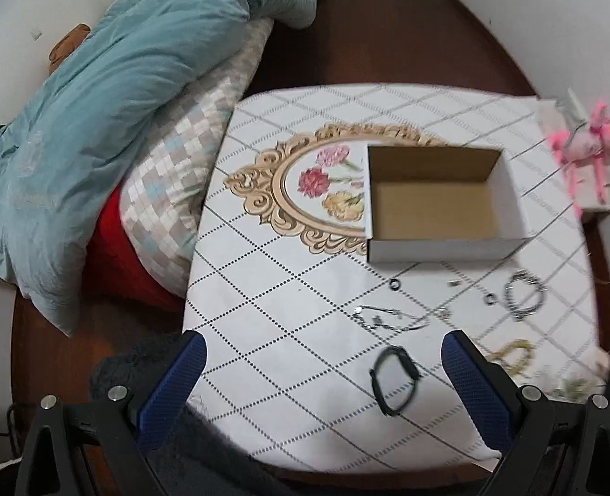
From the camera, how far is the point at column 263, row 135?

about 17.0 in

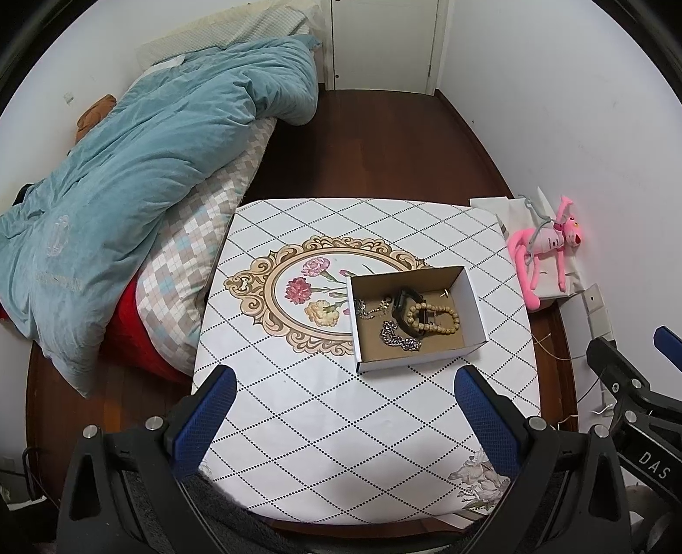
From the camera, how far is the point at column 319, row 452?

about 11.9 in

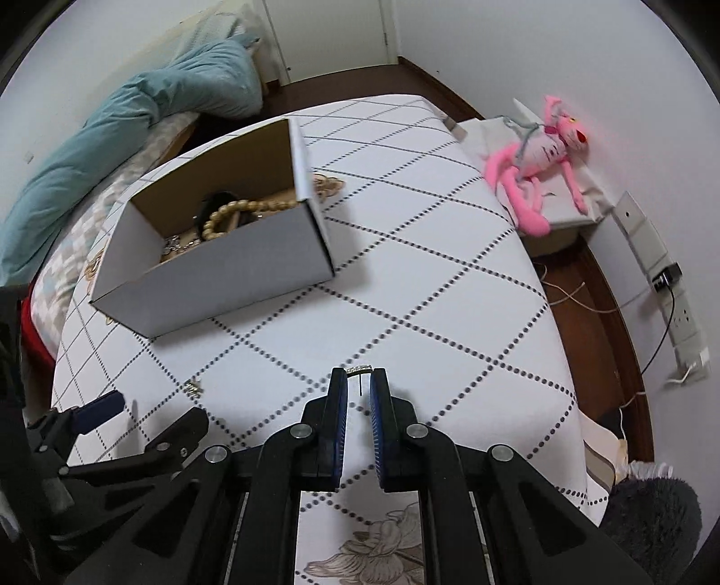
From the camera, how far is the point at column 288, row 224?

about 5.3 in

